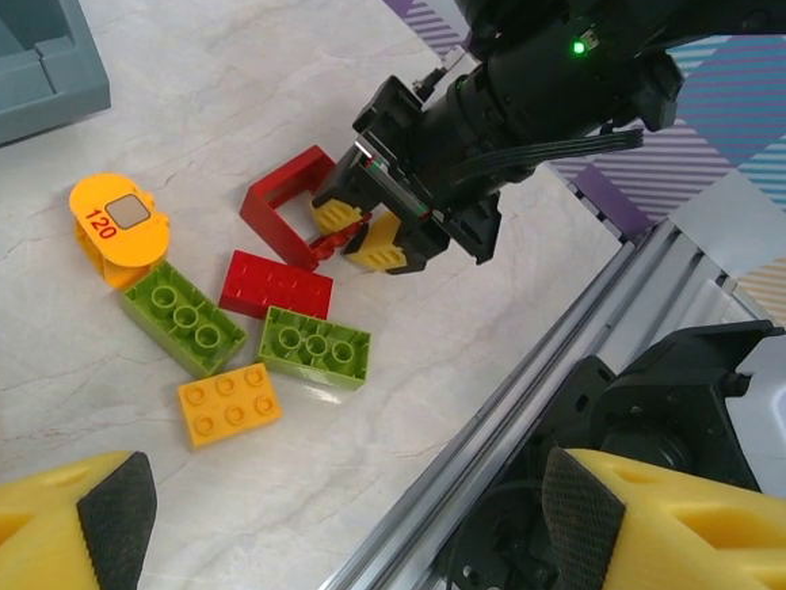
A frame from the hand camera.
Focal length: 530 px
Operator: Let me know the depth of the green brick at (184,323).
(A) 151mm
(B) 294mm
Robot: B
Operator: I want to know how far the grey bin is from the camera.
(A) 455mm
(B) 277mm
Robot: B
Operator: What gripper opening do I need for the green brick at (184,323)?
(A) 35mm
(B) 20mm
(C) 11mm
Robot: A
